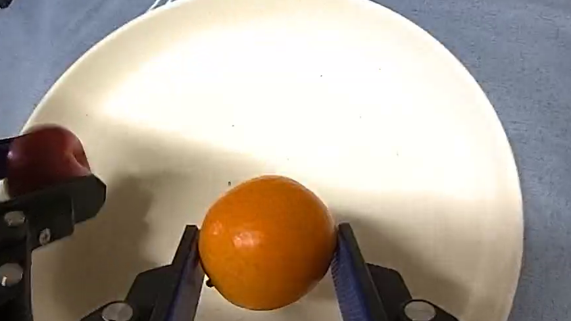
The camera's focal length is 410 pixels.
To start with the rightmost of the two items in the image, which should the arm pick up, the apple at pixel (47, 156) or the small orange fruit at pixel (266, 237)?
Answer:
the small orange fruit
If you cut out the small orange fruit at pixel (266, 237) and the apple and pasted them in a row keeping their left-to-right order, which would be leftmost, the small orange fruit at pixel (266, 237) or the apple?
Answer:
the apple
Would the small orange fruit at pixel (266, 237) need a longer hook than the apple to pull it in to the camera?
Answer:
no
